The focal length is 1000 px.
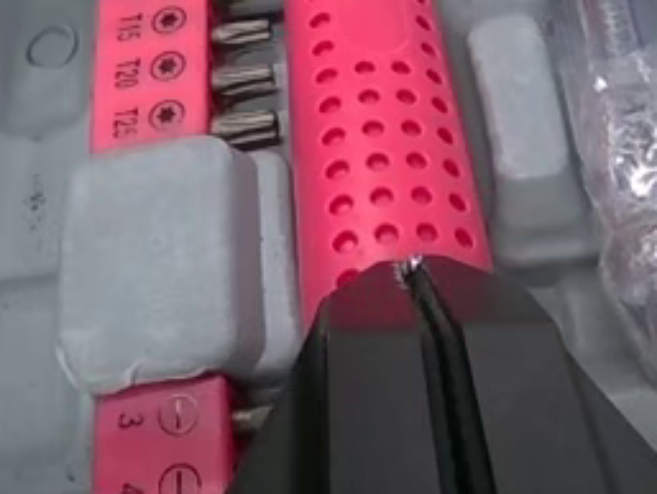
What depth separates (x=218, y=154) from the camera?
0.124m

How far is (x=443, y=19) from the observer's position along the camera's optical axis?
0.451 ft

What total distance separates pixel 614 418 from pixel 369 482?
0.022 meters

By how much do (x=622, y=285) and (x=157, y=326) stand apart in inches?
2.07

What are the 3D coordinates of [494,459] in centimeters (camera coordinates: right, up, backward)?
(1.1, -1.4, -6.6)

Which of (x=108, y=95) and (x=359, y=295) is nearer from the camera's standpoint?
(x=359, y=295)

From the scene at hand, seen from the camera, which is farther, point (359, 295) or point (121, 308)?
point (121, 308)

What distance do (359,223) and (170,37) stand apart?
41 mm

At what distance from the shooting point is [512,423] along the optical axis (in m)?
0.070

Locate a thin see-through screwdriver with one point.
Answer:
(632, 131)

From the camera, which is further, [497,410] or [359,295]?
[359,295]

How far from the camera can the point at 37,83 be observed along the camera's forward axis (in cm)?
15.0

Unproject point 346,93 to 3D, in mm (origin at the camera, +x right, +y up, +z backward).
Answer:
(2, 19, -123)

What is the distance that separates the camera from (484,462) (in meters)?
0.067

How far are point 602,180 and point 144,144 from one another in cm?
5.6

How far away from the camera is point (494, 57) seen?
13.0 centimetres

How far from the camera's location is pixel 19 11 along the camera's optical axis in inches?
6.10

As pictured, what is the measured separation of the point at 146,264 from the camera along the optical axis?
4.67 inches
